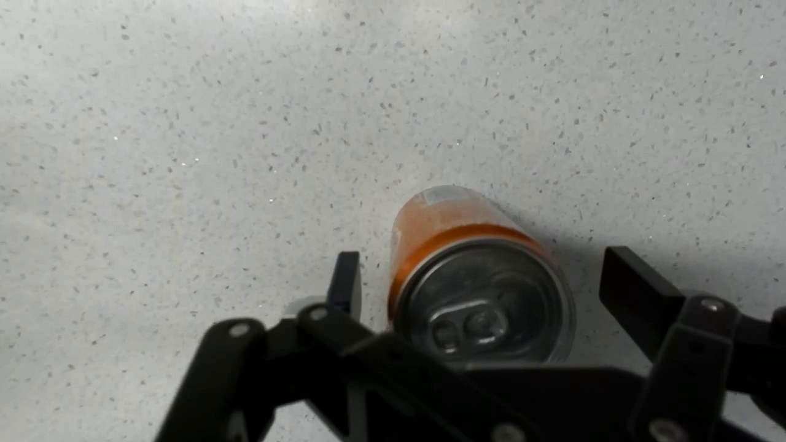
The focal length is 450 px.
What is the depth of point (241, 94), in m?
0.220
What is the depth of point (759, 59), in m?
0.218
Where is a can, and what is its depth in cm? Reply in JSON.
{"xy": [481, 309], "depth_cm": 13.2}
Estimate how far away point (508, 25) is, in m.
0.215
